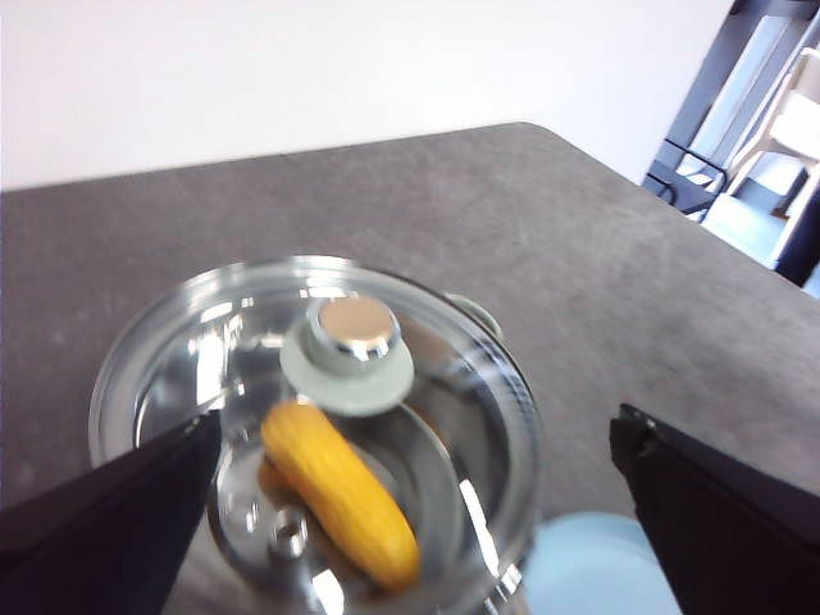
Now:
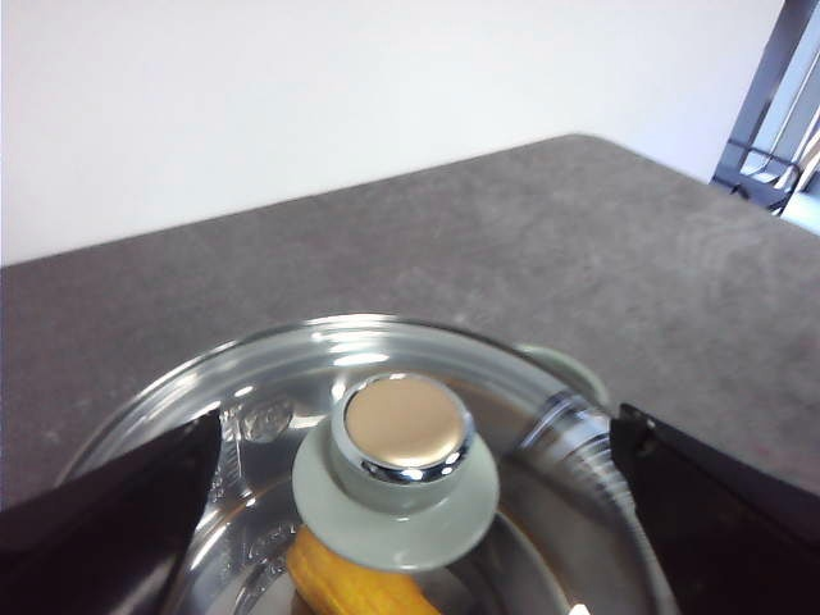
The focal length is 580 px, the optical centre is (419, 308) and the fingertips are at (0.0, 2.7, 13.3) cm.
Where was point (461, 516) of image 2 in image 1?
[387, 386]
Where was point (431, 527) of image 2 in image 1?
[368, 390]
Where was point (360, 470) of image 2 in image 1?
[327, 348]
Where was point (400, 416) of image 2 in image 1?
[354, 319]
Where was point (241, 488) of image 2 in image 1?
[233, 377]
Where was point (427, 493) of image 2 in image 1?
[367, 370]
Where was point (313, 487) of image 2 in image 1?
[293, 362]
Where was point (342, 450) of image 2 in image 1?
[316, 336]
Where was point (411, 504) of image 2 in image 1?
[357, 373]
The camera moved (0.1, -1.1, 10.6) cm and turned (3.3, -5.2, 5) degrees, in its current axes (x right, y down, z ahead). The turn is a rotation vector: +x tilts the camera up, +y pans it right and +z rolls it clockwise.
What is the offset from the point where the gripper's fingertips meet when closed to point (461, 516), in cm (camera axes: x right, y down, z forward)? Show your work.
In image 1: (387, 386)
Lens distortion: small
With the camera's turn undone = (387, 386) rotated by (-3.3, 5.2, -5) degrees = (448, 420)
Disparity in y = 420 - 516 = -96 px
Pixels from centre = 420 - 308 = 112 px
Depth = (focal length * move down - pixels from centre * move ahead) / disparity = (580 * (-1.1) - 112 * 10.6) / (-96) = (-638 - 1187.2) / (-96) = -1825.2 / (-96) = 19.0 cm
Right of the camera = (x - centre x) * depth / focal length = (461 - 419) * 19.0 / 580 = 1.4 cm
Down from the camera = (y - centre y) * depth / focal length = (516 - 308) * 19.0 / 580 = 6.8 cm
From the fingertips = (right, down, depth) - fingertips = (1.4, 6.8, 19.0) - (0.0, 2.7, 13.3) = (1.4, 4.1, 5.7) cm
Between the fingers? no
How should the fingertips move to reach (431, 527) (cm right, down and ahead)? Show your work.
In image 1: (368, 390)
Lens distortion: small
With the camera's turn undone = (368, 390) rotated by (-3.3, 5.2, -5) degrees = (429, 426)
Disparity in y = 426 - 527 = -101 px
Pixels from centre = 426 - 308 = 118 px
Depth = (focal length * move down - pixels from centre * move ahead) / disparity = (580 * (-1.1) - 118 * 10.6) / (-101) = (-638 - 1250.8) / (-101) = -1888.8 / (-101) = 18.7 cm
Right of the camera = (x - centre x) * depth / focal length = (431 - 419) * 18.7 / 580 = 0.4 cm
Down from the camera = (y - centre y) * depth / focal length = (527 - 308) * 18.7 / 580 = 7.1 cm
From the fingertips = (right, down, depth) - fingertips = (0.4, 7.1, 18.7) - (0.0, 2.7, 13.3) = (0.4, 4.4, 5.4) cm
Between the fingers? no
